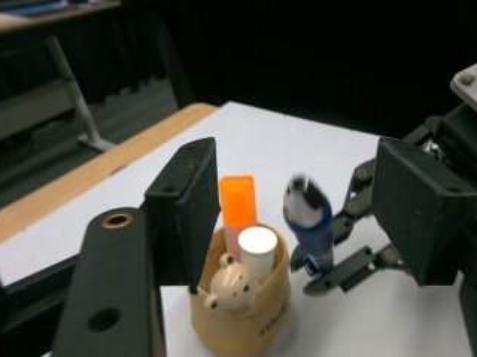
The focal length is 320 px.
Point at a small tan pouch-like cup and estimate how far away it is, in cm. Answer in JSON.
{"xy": [236, 332], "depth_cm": 22.6}
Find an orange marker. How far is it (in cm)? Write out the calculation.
Location: (239, 206)
Edge pixels: (223, 219), (254, 216)
Size in pixels = √((254 - 223)² + (219 - 216)²) = 31 px
Physical size ≈ 2.4 cm
Depth = focal length · physical size / size in pixels = 320 · 2.4 / 31 = 24.8 cm
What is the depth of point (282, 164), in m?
0.462
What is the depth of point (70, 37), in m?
1.928
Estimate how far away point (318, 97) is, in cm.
107.8
